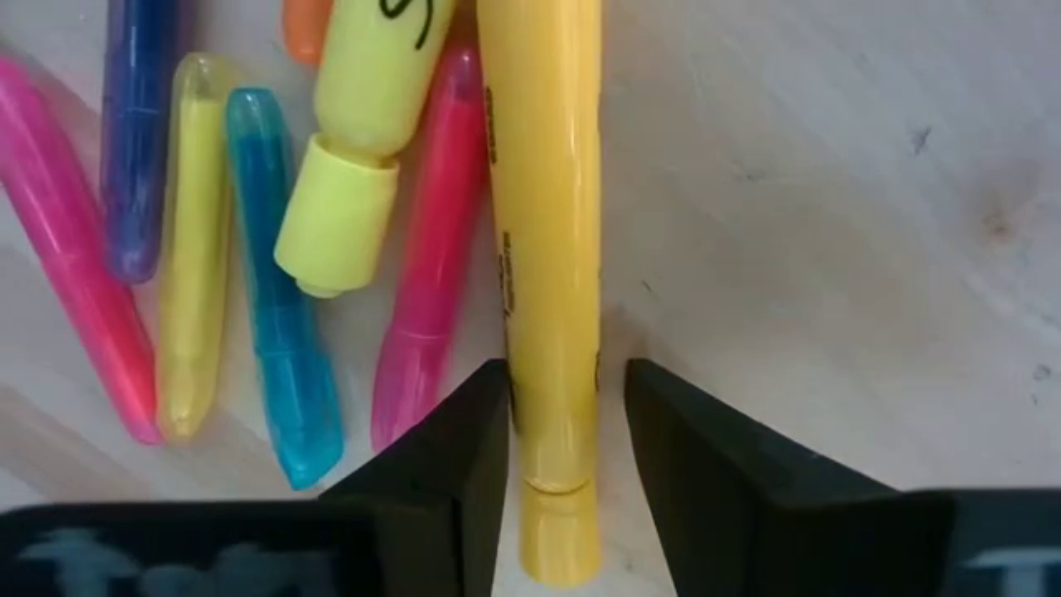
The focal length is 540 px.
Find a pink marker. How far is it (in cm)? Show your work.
Pixel: (42, 176)
Endpoints: (43, 266), (103, 240)
Size in pixels = √((103 - 43)² + (266 - 240)²) = 65 px
Actual size ≈ 1.3 cm
Distance from the camera = focal length · actual size / size in pixels = 540 · 1.3 / 65 = 10.8 cm
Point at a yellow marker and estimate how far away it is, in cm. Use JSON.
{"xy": [539, 35], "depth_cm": 7.0}
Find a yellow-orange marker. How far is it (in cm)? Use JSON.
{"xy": [201, 189], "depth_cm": 9.8}
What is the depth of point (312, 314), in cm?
10.8
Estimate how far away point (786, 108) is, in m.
0.079
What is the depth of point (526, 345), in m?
0.090
